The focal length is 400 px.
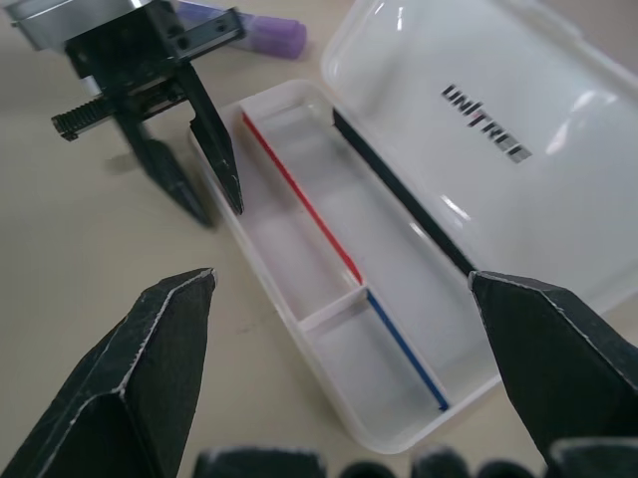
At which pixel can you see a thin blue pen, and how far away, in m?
(404, 347), 0.174 m

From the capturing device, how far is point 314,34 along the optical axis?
0.955ft

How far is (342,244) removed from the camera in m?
0.20

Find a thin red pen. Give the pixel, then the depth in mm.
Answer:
[318, 219], 206 mm

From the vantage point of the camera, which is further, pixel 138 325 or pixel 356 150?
pixel 356 150

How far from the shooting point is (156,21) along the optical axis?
0.575 feet

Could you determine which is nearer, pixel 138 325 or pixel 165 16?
pixel 138 325

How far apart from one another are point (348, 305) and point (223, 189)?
91 mm

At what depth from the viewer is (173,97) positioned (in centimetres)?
20.5

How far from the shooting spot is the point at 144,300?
74 millimetres

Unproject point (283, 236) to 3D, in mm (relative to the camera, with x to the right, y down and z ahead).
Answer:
(-16, -1, 205)

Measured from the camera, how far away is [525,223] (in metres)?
0.18

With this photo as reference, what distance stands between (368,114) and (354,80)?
24 mm

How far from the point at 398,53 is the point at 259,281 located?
0.476ft

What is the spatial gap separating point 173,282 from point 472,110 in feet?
0.55

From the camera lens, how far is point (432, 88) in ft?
0.67

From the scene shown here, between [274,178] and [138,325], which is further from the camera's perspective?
[274,178]

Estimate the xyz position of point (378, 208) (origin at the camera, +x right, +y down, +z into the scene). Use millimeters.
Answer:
(34, -16, 213)

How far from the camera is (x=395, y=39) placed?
0.710 feet
